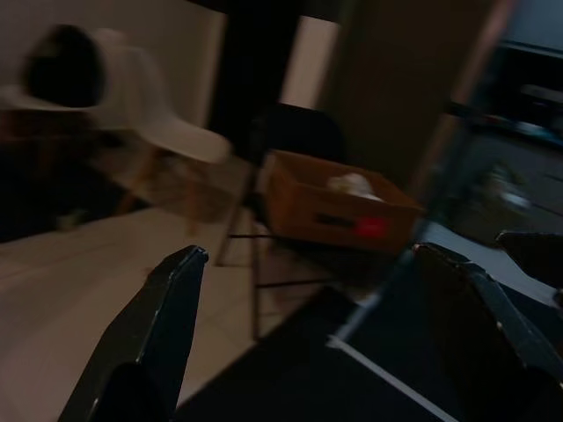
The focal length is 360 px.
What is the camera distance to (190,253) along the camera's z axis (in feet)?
0.316

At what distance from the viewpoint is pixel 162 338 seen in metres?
0.073

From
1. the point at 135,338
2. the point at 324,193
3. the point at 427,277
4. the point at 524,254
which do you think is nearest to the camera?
the point at 135,338

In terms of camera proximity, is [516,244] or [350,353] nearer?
[516,244]

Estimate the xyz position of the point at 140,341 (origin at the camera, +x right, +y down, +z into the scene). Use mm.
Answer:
(-28, 25, 68)

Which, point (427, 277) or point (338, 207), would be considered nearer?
point (427, 277)

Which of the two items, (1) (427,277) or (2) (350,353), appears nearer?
(1) (427,277)

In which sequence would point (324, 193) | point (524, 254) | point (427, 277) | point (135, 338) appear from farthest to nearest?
point (324, 193) → point (524, 254) → point (427, 277) → point (135, 338)

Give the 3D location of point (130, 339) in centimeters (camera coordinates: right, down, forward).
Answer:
(-3.0, 2.5, 6.9)

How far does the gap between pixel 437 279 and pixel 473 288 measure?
1.3cm

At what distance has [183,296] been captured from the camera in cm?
8.7

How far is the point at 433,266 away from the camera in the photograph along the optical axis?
9.3 cm

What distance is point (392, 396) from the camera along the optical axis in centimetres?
106.8

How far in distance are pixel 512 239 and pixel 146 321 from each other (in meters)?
0.234

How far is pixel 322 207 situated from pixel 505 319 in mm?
925

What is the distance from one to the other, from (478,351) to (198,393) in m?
1.026

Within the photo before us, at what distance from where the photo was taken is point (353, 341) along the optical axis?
1.251 m

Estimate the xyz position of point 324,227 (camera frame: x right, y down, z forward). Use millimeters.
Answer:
(107, 52, 1027)

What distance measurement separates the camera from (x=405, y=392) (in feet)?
3.584

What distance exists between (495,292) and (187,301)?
71 millimetres

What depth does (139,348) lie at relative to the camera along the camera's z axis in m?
0.066

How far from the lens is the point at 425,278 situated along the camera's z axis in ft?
0.321
